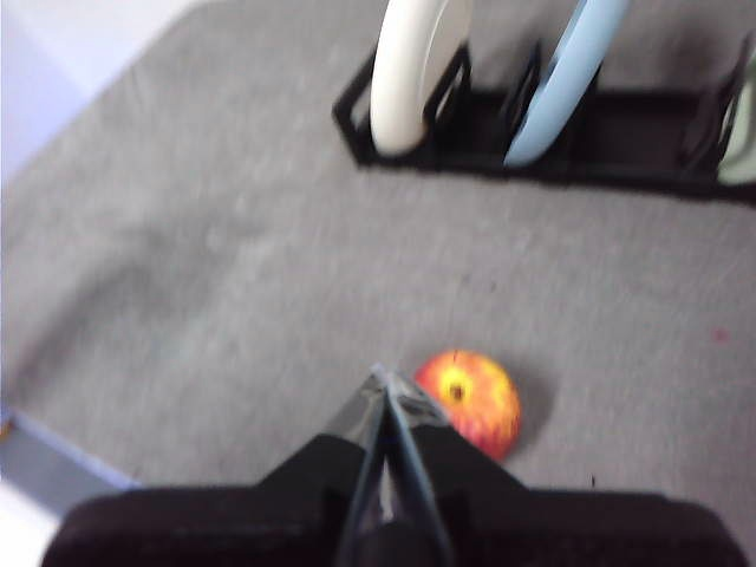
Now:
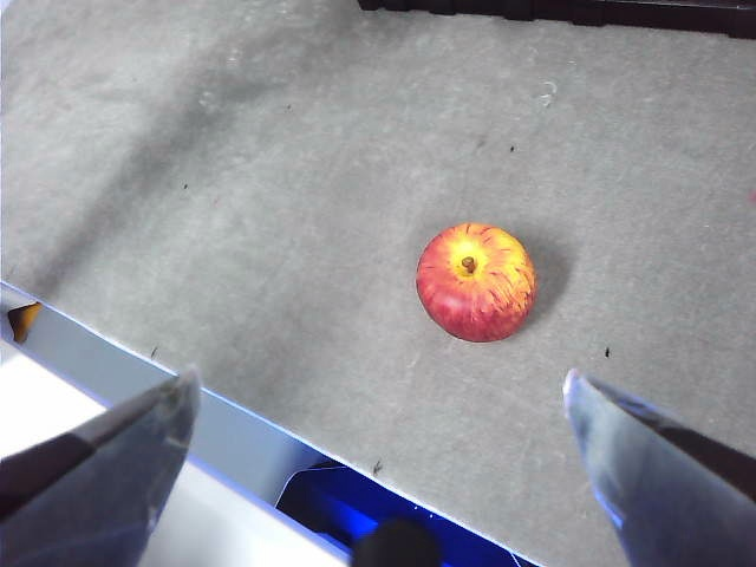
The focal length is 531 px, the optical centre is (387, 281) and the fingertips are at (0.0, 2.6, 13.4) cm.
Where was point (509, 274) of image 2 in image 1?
[496, 402]
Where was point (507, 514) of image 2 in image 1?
out of view
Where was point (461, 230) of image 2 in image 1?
[448, 359]
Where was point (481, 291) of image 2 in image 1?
[469, 417]
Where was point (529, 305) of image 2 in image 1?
[515, 432]
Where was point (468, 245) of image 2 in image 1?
[455, 373]
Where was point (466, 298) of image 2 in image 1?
[455, 422]
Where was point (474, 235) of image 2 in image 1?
[461, 364]
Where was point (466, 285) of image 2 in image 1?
[454, 410]
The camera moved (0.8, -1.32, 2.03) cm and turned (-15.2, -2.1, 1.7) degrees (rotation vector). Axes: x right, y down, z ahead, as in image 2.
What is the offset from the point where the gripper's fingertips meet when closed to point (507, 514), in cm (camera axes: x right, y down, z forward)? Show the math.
Match in image 1: out of view, so can't triangulate
Depth by eye ≈ 31.5 cm
Right of the camera ≈ 7.0 cm
Down from the camera ≈ 13.7 cm
From the fingertips = (right, down, depth) - fingertips = (7.0, 13.7, 31.5) - (0.0, 2.6, 13.4) = (7.0, 11.1, 18.1) cm
Would the fingertips close on that exact spot? no
